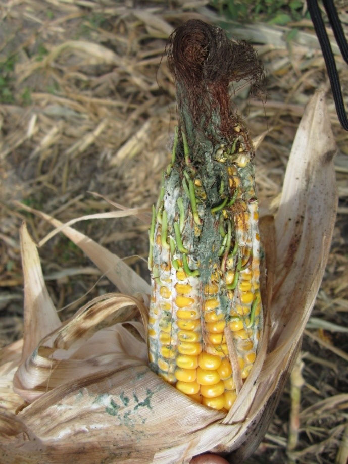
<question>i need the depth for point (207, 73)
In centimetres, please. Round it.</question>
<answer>The camera is 24cm from point (207, 73).</answer>
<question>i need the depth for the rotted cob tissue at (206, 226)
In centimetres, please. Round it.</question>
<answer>The camera is 26cm from the rotted cob tissue at (206, 226).</answer>
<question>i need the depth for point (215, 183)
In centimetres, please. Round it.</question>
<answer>The camera is 26cm from point (215, 183).</answer>
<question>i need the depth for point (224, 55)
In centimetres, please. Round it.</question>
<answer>The camera is 24cm from point (224, 55).</answer>
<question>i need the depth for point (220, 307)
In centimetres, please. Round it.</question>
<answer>The camera is 27cm from point (220, 307).</answer>
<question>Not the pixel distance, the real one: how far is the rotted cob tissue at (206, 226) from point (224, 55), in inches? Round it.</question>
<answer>Straight line: 3in.</answer>
